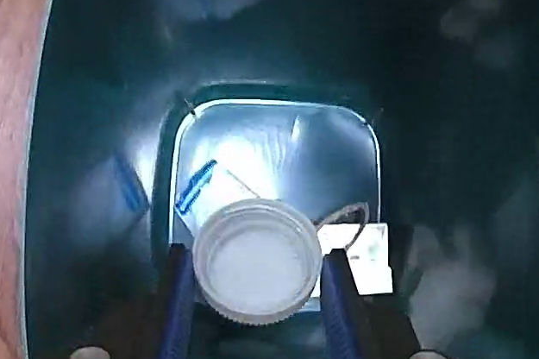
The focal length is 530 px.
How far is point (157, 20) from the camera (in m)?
0.273
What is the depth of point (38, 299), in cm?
17.0
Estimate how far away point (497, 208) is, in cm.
27.2
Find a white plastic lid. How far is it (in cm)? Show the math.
Location: (258, 255)
Opposite edges: (243, 200), (273, 321)
Span in pixels = √((273 − 243)² + (321 − 200)²) = 125 px
True span ≈ 3.1 cm
Depth = focal length × true span / span in pixels = 530 × 3.1 / 125 = 13.1 cm
